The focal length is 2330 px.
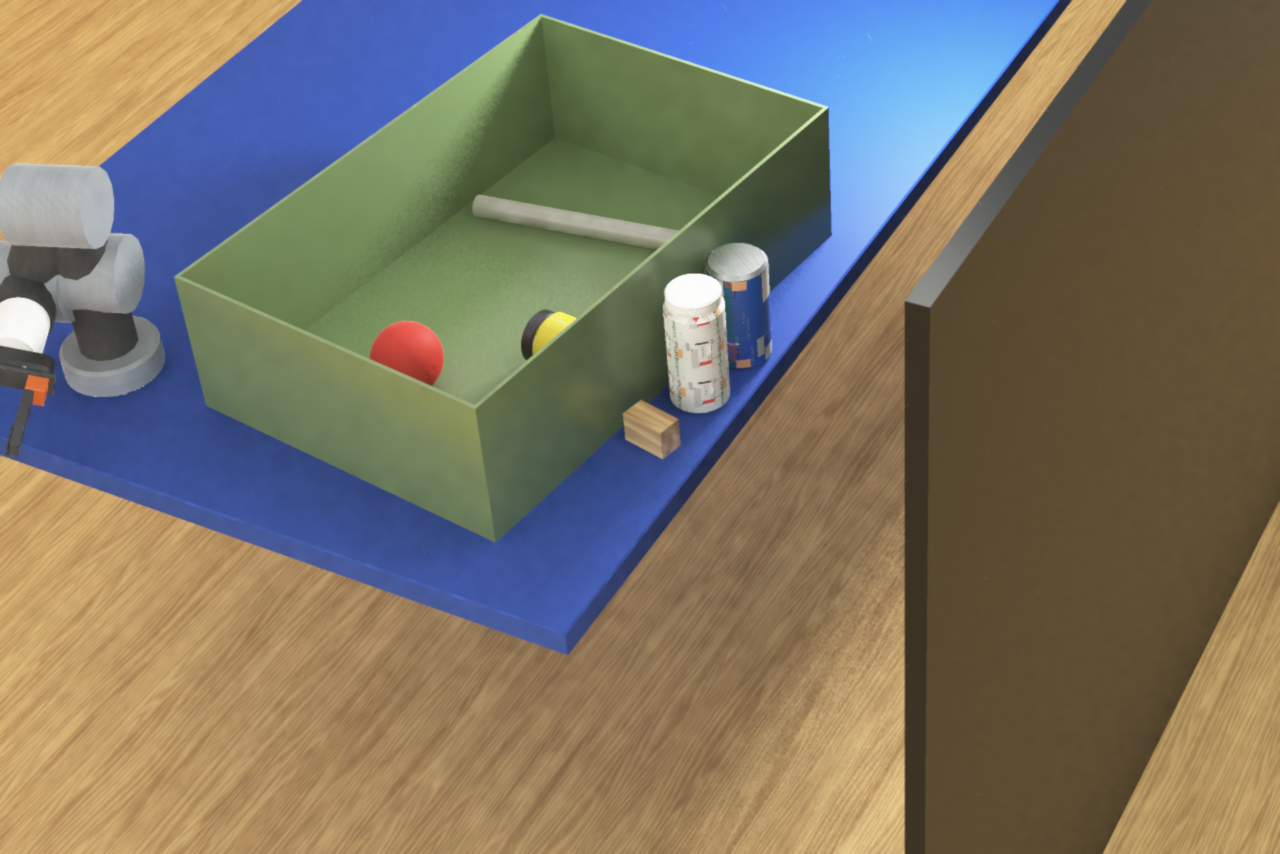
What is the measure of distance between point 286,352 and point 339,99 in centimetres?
70.1

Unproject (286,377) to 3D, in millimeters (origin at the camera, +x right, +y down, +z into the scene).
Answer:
(-355, -50, 2341)

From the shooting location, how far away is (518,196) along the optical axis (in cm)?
272.7

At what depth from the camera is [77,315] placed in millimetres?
2454

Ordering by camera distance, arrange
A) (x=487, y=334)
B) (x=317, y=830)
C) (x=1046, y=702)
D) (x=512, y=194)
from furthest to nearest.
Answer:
(x=317, y=830), (x=512, y=194), (x=487, y=334), (x=1046, y=702)

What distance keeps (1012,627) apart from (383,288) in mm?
851

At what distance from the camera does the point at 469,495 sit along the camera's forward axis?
7.403 feet

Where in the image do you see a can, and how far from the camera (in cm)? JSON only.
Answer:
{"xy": [743, 301], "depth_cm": 239.3}

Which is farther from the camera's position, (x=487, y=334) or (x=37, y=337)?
(x=487, y=334)

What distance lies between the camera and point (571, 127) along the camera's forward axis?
279.0cm

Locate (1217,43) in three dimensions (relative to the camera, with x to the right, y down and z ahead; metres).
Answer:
(0.557, -0.370, 2.246)

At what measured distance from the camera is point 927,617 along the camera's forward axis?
1.90 meters

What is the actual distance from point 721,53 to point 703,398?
2.353ft

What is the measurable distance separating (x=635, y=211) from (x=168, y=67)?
198.9cm

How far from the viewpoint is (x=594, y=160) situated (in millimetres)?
2774

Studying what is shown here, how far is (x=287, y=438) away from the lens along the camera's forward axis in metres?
2.41

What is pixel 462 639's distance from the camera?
10.437 feet

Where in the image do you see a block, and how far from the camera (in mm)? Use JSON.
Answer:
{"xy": [651, 429], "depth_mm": 2338}

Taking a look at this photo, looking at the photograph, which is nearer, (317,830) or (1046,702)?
(1046,702)
